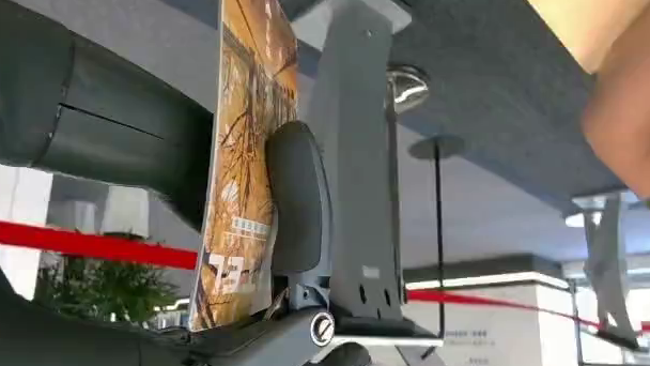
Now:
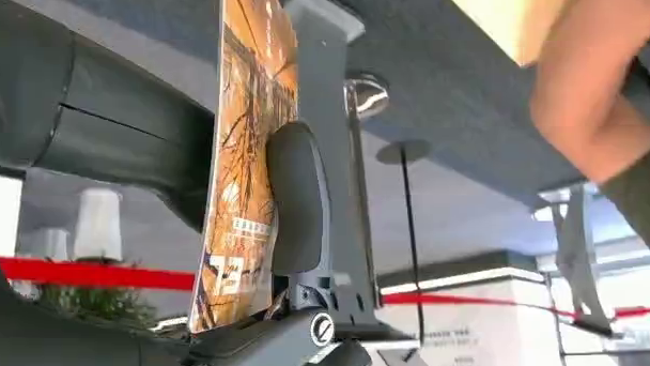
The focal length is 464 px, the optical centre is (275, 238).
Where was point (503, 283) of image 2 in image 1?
[526, 287]
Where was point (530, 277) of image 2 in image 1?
[554, 283]
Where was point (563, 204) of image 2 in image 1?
[598, 212]
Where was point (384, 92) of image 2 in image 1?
[423, 85]
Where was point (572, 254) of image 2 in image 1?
[602, 263]
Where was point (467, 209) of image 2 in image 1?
[496, 209]
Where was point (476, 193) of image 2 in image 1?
[507, 194]
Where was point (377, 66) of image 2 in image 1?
[419, 59]
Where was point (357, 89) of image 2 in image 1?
[397, 81]
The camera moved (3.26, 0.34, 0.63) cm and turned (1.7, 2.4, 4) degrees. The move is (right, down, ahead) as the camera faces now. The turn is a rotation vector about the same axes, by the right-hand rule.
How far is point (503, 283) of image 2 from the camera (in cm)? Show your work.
In image 1: (526, 287)
Lens distortion: small
With the camera's turn undone = (526, 287) rotated by (-1.7, -2.4, -4) degrees = (505, 283)
Disparity in x = 505 - 503 = 2 px, too small to triangulate
Depth by eye ~ 502.0 cm
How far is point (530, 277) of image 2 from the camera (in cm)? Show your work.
In image 1: (554, 283)
Lens distortion: small
With the camera's turn undone = (554, 283) rotated by (-1.7, -2.4, -4) degrees = (532, 277)
Disparity in x = 532 - 530 = 2 px, too small to triangulate
Depth by eye ~ 524.3 cm
